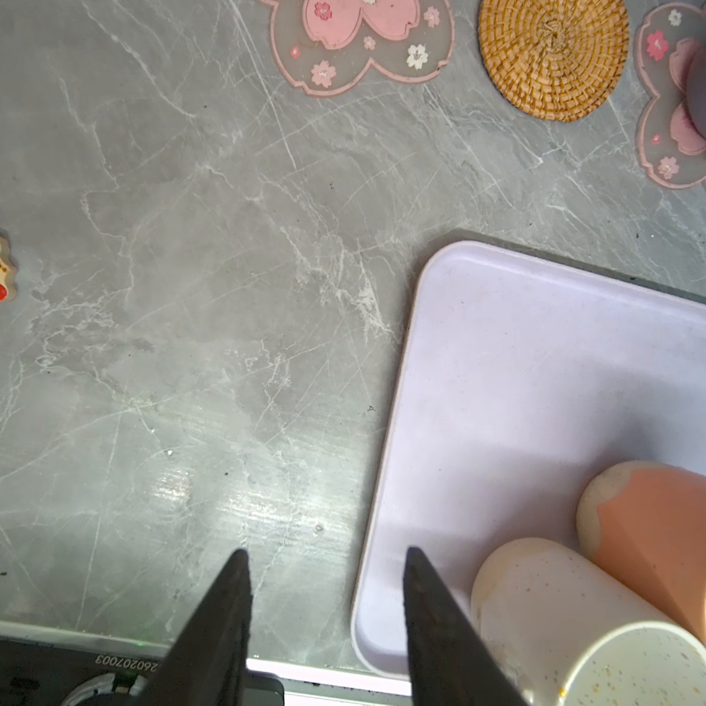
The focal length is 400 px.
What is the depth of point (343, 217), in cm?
25.5
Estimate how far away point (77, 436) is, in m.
0.24
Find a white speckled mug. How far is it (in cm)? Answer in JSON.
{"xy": [579, 640], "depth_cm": 18.6}
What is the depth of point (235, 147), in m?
0.24
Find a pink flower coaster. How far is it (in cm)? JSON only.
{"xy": [332, 37], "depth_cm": 24.8}
